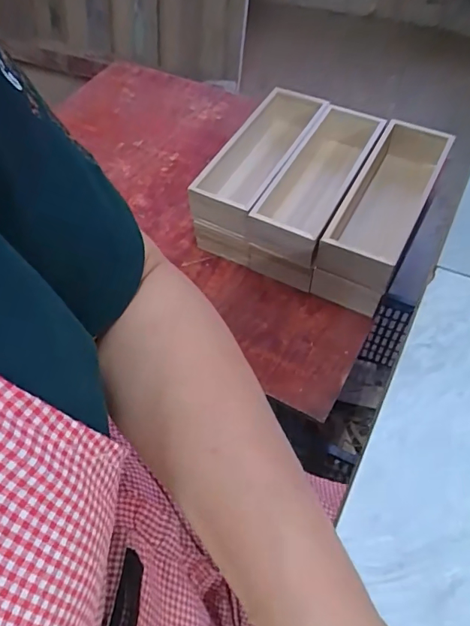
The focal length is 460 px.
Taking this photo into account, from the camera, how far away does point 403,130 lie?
2.438ft

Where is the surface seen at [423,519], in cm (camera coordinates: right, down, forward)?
(13.0, 14.2, 31.9)

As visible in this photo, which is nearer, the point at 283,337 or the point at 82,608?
the point at 82,608

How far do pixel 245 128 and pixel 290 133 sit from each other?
114 mm

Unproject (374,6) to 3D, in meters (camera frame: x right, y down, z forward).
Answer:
(0.622, -1.369, 2.066)

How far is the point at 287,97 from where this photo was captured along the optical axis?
2.550ft

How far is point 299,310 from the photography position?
696mm

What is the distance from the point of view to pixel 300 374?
2.117 feet

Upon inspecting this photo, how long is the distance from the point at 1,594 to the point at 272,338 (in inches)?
22.44

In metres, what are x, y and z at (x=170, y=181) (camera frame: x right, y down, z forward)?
(-0.126, -0.255, 0.895)

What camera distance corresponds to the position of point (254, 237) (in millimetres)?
672

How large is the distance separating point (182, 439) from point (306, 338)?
484mm

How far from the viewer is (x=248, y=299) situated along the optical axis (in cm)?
72.3

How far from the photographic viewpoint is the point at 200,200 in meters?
0.678

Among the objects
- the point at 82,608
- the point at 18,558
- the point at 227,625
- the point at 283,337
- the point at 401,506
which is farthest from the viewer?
the point at 283,337

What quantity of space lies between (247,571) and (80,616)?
6.0cm

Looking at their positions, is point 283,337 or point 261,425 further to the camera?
point 283,337

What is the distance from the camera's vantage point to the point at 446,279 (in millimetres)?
428

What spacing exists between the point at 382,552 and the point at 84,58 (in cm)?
195.1

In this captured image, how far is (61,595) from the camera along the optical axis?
5.72 inches

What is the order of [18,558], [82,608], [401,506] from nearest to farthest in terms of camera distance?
[18,558] < [82,608] < [401,506]

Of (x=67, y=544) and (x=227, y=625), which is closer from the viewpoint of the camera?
(x=67, y=544)

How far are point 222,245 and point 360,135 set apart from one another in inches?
11.70
